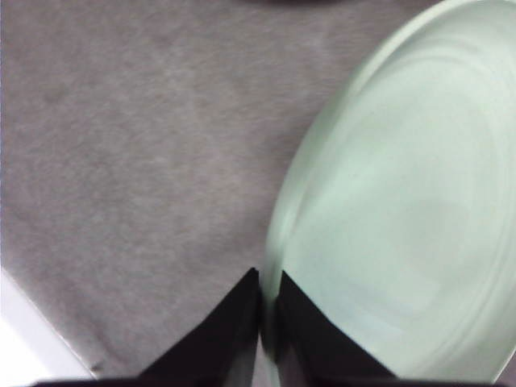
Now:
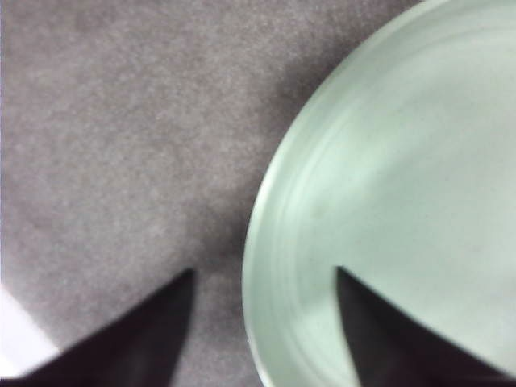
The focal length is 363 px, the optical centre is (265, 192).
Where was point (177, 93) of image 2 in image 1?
[109, 134]
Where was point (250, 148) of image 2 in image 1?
[156, 164]
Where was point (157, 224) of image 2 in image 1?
[98, 214]
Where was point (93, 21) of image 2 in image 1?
[56, 95]
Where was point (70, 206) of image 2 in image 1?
[41, 205]
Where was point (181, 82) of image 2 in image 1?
[111, 127]
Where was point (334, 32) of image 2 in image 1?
[201, 97]
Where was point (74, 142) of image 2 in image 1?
[44, 165]
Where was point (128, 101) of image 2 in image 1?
[78, 139]
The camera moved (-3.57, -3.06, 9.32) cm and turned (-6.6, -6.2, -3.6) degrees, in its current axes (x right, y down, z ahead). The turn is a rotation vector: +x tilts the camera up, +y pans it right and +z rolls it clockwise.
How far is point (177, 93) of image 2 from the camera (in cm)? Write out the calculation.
Match in image 1: (109, 134)
Lens distortion: small
With the camera's turn undone = (109, 134) rotated by (6.6, 6.2, 3.6) degrees = (155, 85)
Shift in x = 155 − 177 = -22 px
Pixels from centre = 155 − 265 = -110 px
Depth = (focal length × move right − pixels from centre × move ahead) ÷ shift = (363 × (-3.57) − (-110) × 9.32) ÷ (-22) = (-1295.91 − (-1025.2)) ÷ (-22) = -270.71 ÷ (-22) = 12.3 cm
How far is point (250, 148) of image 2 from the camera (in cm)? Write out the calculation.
Match in image 1: (156, 164)
Lens distortion: small
With the camera's turn undone = (156, 164) rotated by (6.6, 6.2, 3.6) degrees = (199, 117)
Shift in x = 199 − 250 = -51 px
Pixels from centre = 199 − 265 = -66 px
Depth = (focal length × move right − pixels from centre × move ahead) ÷ shift = (363 × (-3.57) − (-66) × 9.32) ÷ (-51) = (-1295.91 − (-615.12)) ÷ (-51) = -680.79 ÷ (-51) = 13.3 cm
